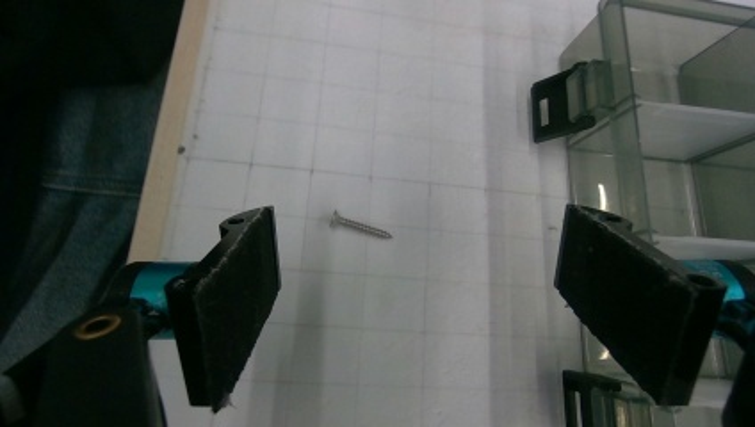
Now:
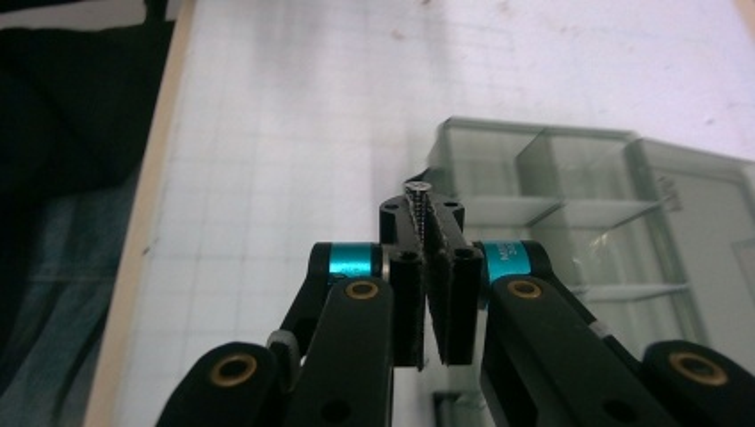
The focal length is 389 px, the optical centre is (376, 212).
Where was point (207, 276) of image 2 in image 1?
[263, 192]
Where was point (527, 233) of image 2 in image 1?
[689, 172]
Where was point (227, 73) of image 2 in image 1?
out of view
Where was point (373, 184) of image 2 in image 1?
[485, 86]
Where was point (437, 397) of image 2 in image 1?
[568, 379]
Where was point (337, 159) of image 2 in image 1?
[438, 48]
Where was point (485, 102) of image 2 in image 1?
out of view
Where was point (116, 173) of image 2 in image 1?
[143, 67]
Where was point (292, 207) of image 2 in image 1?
[378, 108]
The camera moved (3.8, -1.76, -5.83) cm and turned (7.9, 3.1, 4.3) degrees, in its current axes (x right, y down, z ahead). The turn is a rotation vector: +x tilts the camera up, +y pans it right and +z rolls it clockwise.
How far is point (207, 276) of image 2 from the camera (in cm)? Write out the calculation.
Same point in image 1: (263, 192)
Lens distortion: small
With the camera's turn undone = (263, 192) rotated by (-7.9, -3.1, -4.3) degrees = (240, 255)
Parallax in x = 240 - 207 = 33 px
Pixels from centre = 240 - 376 = -136 px
Depth = (focal length * move right - pixels from centre * move ahead) / parallax = (389 * 3.8 - (-136) * (-5.83)) / 33 = (1478.2 - 792.88) / 33 = 685.32 / 33 = 20.8 cm
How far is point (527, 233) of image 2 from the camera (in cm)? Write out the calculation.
Same point in image 1: (689, 172)
Lens distortion: small
With the camera's turn undone = (689, 172) rotated by (-7.9, -3.1, -4.3) degrees = (652, 205)
Parallax in x = 652 - 527 = 125 px
Pixels from centre = 652 - 376 = 276 px
Depth = (focal length * move right - pixels from centre * move ahead) / parallax = (389 * 3.8 - 276 * (-5.83)) / 125 = (1478.2 - (-1609.08)) / 125 = 3087.28 / 125 = 24.7 cm
